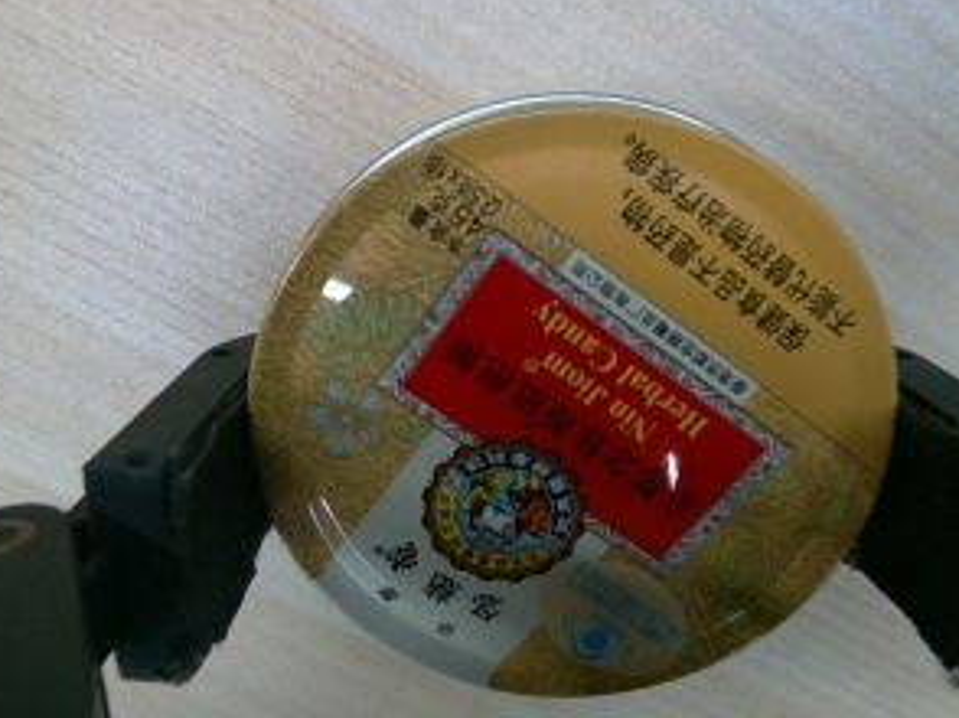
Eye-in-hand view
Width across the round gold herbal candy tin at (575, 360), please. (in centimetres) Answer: Approximately 6.0 cm
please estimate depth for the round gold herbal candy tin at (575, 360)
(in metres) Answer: Approximately 0.065 m
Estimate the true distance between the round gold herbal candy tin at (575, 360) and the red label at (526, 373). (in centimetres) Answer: Approximately 0.5 cm
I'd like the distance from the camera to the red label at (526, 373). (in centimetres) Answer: Approximately 6.5 cm
